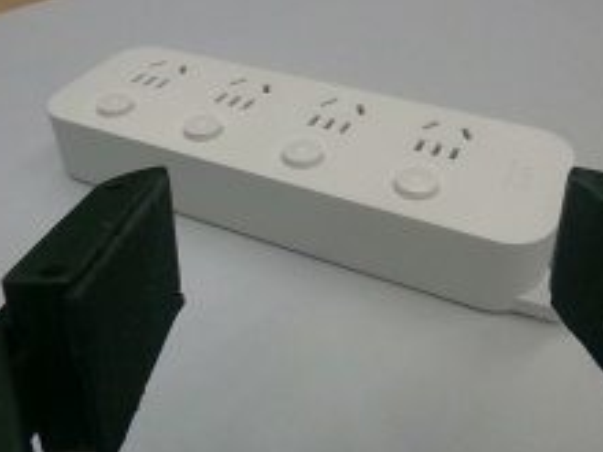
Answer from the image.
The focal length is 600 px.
Q: How far do you reckon the surface at (568, 362) is from the surface at (434, 86)? (Unit: mm)
A: 175mm
Q: Given the surface at (434, 86) and the surface at (453, 184), return the one farther from the camera.
A: The surface at (434, 86)
Q: Need to know the nearer one: the surface at (541, 58) or the power strip near (305, 160).
A: The power strip near (305, 160)
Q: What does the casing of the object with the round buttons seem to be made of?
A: Hard plastic
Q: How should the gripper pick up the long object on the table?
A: Grip it across its narrow width near the middle, and avoid pressing the buttons on top.
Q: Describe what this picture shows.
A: A white power strip with four outlets and four round buttons lies on a pale surface, with two dark gripper fingers at the left and right edges.
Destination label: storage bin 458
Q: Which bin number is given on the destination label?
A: The label gives bin number 458.
